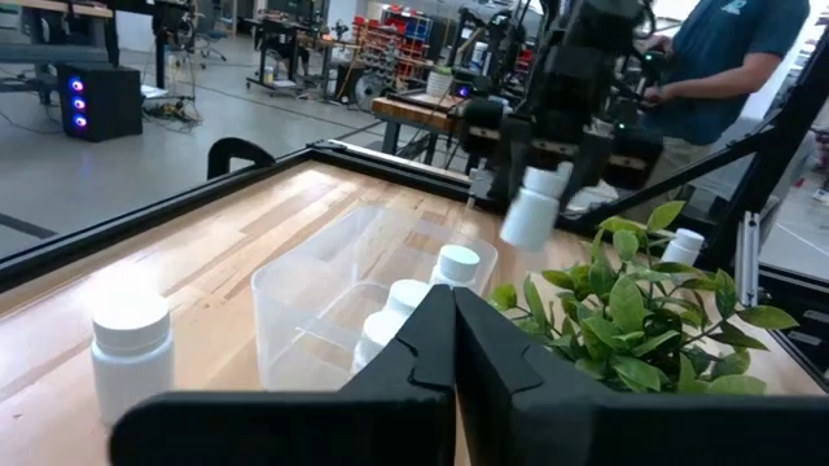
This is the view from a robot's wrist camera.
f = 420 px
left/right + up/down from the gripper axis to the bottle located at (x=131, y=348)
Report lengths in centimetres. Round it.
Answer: left 16 and down 8
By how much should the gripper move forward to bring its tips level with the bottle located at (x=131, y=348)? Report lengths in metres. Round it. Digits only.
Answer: 0.09
